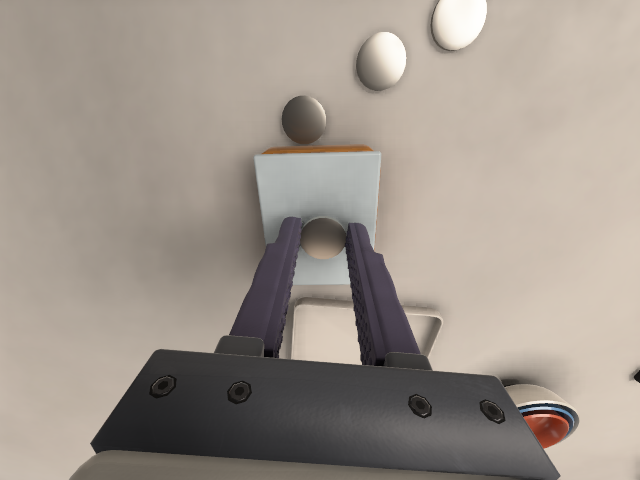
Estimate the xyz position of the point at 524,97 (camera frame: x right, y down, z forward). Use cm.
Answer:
(13.3, -9.3, 17.0)

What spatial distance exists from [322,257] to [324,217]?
2.8 cm

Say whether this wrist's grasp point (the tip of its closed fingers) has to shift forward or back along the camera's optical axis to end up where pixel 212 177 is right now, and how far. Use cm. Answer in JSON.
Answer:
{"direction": "forward", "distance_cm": 2.9}

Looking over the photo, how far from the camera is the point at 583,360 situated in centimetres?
28.1

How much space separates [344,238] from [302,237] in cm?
2.7

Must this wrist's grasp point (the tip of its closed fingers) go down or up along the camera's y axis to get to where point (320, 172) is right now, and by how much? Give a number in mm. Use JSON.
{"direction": "up", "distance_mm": 36}

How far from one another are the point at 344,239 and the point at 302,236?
0.089 ft

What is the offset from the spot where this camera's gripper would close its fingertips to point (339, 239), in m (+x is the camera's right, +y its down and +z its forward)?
(0.010, 0.005, -0.001)

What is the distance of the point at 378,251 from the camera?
224mm

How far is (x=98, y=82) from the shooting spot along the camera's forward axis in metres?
0.170

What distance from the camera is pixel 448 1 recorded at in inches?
5.74

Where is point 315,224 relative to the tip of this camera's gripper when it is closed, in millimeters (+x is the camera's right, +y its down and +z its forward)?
(-5, -4, -5)

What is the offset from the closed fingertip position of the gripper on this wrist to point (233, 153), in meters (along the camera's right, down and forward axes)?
(-0.065, -0.057, 0.021)

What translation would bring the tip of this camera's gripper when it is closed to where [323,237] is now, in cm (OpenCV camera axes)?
(0.0, 0.4, -0.1)

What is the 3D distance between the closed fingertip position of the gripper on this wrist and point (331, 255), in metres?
0.017

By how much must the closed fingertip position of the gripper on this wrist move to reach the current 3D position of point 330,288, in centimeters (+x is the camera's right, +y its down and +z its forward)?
(0.7, 5.0, 7.5)

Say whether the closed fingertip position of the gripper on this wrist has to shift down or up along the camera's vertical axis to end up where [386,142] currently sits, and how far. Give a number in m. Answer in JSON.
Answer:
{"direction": "up", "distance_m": 0.063}

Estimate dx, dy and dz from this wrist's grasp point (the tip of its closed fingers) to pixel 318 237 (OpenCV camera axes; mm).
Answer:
(-3, 4, -1)

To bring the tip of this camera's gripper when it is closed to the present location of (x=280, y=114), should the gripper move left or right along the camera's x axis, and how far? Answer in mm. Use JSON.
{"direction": "left", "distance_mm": 29}

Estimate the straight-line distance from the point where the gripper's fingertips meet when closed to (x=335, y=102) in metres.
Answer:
0.086
